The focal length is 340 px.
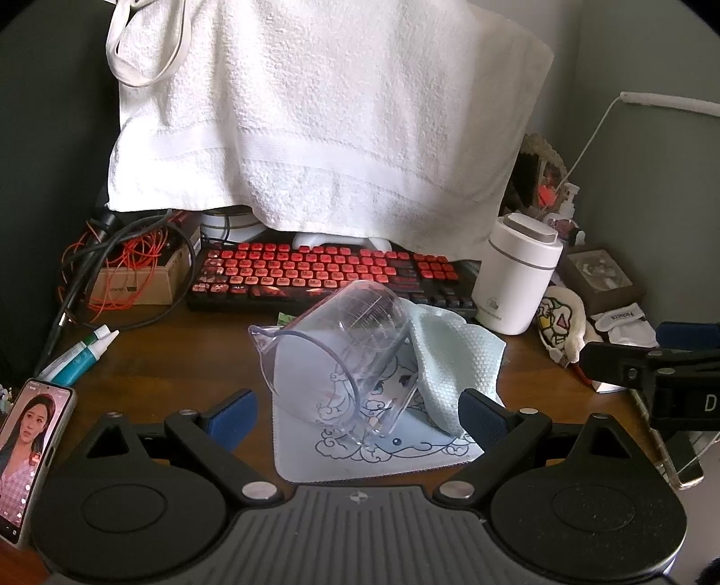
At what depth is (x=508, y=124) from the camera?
42.5 cm

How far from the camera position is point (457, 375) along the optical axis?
266 millimetres

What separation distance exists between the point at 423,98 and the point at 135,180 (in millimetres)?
380

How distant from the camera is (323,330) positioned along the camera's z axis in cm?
22.8

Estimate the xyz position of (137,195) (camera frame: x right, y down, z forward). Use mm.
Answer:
(-249, -132, 299)

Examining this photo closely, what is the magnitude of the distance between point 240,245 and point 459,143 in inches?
13.49

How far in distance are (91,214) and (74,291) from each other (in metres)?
0.091

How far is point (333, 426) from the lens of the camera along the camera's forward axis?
0.835 feet

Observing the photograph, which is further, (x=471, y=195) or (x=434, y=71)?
(x=471, y=195)

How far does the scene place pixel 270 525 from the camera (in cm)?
4.9

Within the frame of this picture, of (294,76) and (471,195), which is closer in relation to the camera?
(294,76)

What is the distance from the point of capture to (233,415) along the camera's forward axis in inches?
4.44

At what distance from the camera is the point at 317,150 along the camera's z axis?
1.254 ft

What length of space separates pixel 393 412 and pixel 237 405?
0.181 m

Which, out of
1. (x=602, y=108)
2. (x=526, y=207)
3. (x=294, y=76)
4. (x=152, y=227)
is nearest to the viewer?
(x=152, y=227)

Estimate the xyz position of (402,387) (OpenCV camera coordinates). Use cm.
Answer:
(3.9, 6.8, 29.9)

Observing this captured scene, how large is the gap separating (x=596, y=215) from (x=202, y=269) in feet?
2.002

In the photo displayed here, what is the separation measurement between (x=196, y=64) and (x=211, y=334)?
1.041 ft

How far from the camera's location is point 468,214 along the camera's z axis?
1.657 feet

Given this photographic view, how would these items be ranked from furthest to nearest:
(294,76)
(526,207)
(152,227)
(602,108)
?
(526,207) → (602,108) → (294,76) → (152,227)

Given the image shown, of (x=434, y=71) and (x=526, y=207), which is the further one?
(x=526, y=207)

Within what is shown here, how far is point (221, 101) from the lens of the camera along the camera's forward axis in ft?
1.037

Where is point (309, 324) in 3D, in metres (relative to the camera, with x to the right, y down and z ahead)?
(-0.035, 0.008, 0.234)
